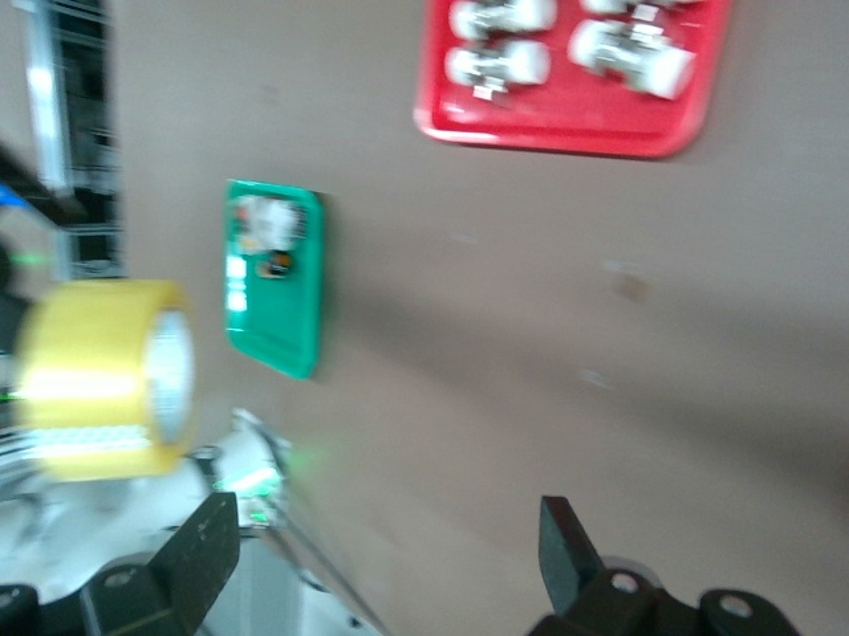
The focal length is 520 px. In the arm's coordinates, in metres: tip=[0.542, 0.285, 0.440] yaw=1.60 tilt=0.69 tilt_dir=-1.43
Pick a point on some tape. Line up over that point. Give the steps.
Tape: pixel (106, 378)
Where the gripper would land: (702, 312)
Gap right in the picture ≈ -0.222 m
Gap up in the picture ≈ 0.002 m
Picture right, in the arm's axes = (cos(yaw), sin(yaw)) = (cos(1.60), sin(1.60)) = (-0.029, 1.000)
Picture up, in the arm's axes = (-sin(yaw), cos(yaw)) = (-1.000, -0.029)
Move = gap right × picture right + gap up × picture up = -0.222 × (-0.029, 1.000) + 0.002 × (-1.000, -0.029) = (0.004, -0.222) m
New position = tip + move = (0.542, 0.285) + (0.004, -0.222) = (0.546, 0.063) m
Distance to move = √(0.004² + (-0.222)²) = 0.222 m
Lined up already (within 0.02 m)? 0.222 ≥ 0.02, so no
